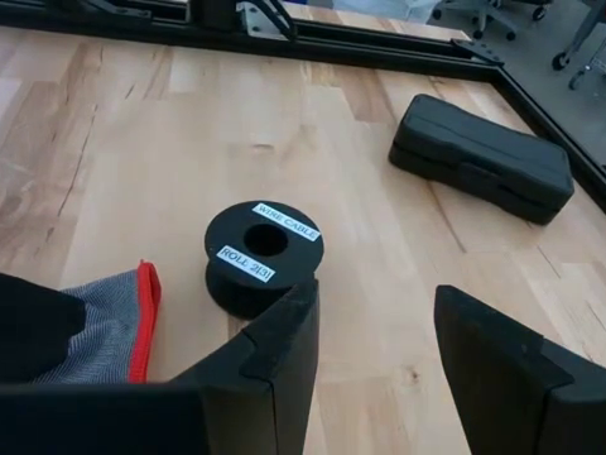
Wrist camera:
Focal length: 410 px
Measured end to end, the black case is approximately 15.4 centimeters.
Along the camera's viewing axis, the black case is 34.4 centimeters out.
